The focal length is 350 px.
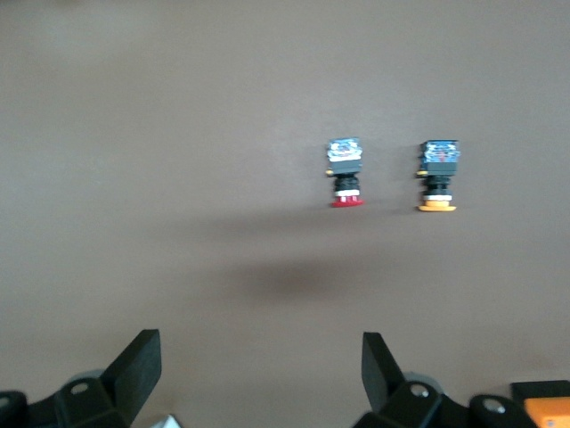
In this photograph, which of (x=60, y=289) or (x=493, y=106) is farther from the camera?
(x=60, y=289)

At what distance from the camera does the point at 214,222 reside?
438 mm

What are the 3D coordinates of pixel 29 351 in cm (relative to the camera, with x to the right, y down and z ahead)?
(-36.3, 19.2, 48.1)

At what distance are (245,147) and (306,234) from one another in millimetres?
132

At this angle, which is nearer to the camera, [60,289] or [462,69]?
[462,69]

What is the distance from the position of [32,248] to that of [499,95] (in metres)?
0.62

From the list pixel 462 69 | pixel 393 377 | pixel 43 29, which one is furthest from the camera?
pixel 43 29

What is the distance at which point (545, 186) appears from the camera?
0.40 m

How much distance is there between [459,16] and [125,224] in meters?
0.48

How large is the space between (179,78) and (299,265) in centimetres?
27.4

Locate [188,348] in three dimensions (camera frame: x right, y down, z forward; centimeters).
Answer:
(-13.3, 17.9, 46.2)

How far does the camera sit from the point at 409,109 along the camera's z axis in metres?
0.40

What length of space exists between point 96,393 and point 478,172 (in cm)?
42.9

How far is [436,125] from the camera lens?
0.40 m

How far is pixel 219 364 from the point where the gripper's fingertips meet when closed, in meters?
0.34

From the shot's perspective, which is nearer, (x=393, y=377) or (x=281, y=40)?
(x=393, y=377)

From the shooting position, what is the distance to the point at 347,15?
39.8 cm

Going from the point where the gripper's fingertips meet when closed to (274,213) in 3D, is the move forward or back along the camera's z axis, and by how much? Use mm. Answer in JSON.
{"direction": "forward", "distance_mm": 267}

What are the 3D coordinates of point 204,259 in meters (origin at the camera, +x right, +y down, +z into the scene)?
(-0.107, 0.056, 0.445)

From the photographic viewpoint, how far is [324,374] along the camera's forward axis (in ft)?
1.48

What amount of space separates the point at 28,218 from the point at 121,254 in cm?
13.6

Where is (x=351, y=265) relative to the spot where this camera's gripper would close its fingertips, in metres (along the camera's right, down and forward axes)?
(0.091, 0.003, 0.268)

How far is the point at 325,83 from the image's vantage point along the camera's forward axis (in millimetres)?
408

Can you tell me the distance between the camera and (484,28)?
0.39 metres

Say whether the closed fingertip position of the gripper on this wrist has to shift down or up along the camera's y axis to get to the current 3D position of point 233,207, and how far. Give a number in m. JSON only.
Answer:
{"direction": "up", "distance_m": 0.070}

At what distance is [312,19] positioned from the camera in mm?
401

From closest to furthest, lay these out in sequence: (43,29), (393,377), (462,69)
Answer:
(393,377), (462,69), (43,29)
